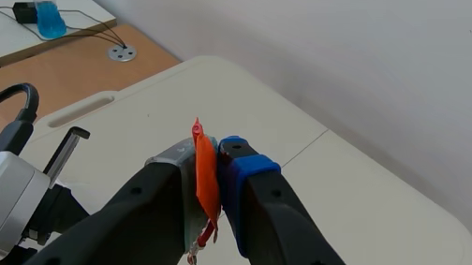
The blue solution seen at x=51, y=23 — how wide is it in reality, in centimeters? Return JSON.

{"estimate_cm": 6.0}

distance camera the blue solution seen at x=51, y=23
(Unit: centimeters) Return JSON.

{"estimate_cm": 96.0}

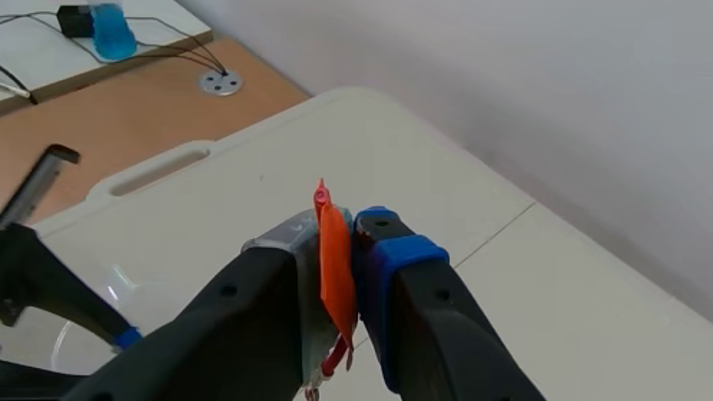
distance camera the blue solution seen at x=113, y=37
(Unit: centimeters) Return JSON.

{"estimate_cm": 96.9}

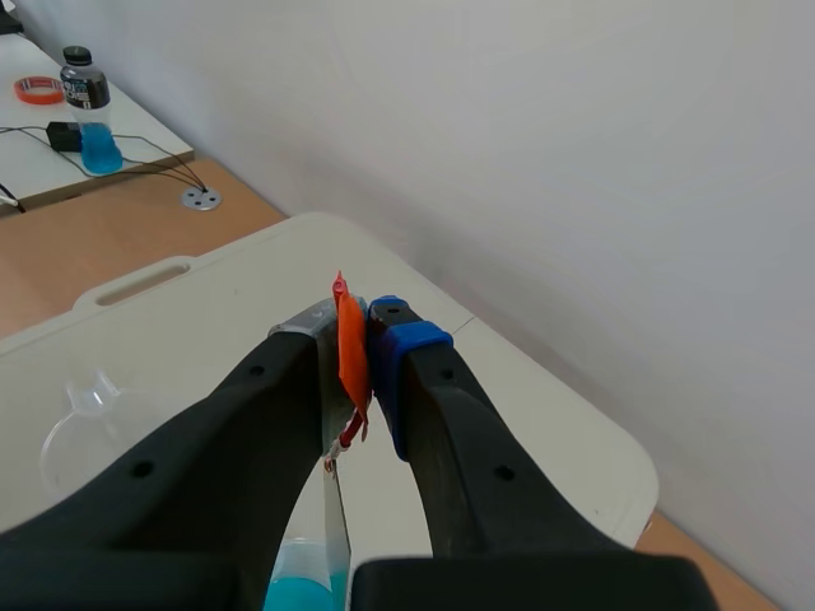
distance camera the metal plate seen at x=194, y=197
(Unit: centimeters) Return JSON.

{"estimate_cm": 98.2}

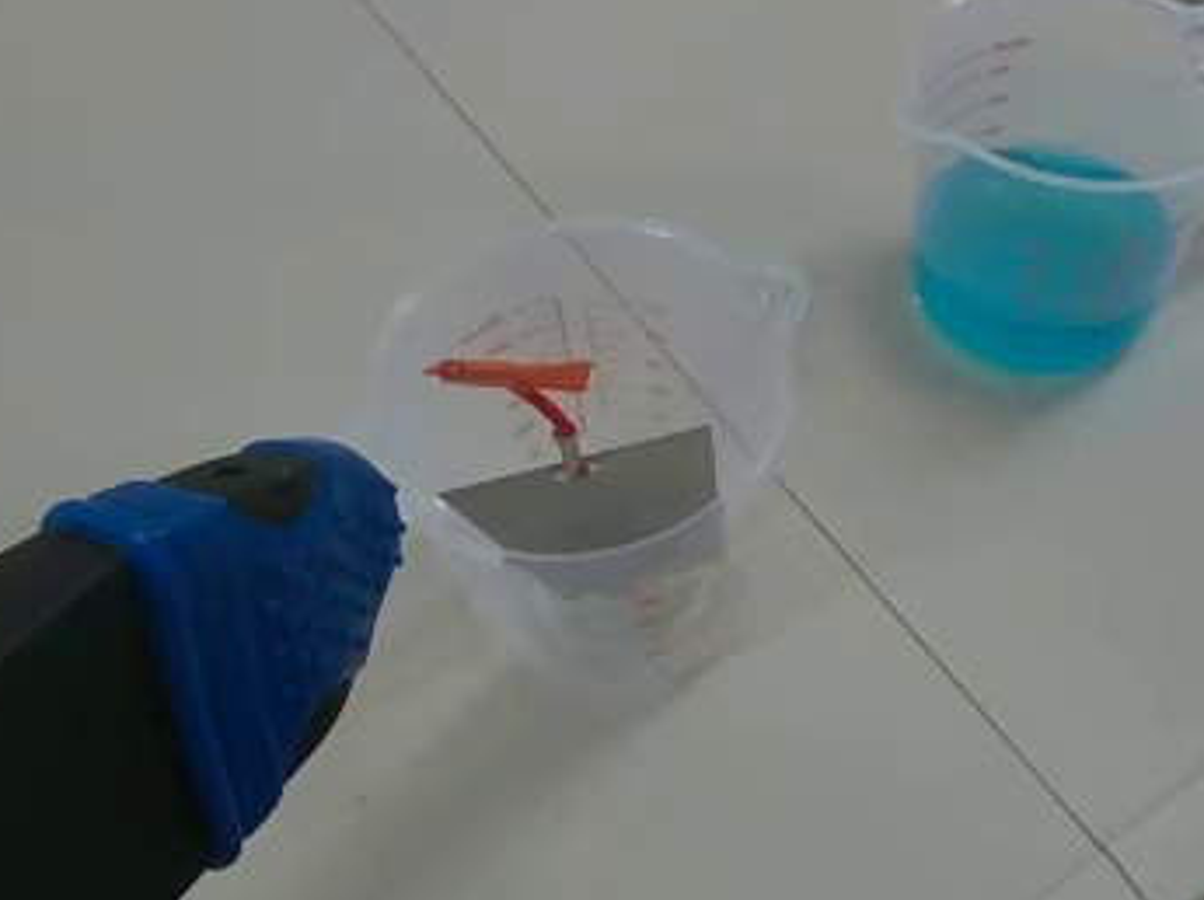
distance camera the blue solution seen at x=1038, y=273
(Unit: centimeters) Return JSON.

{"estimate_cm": 37.8}

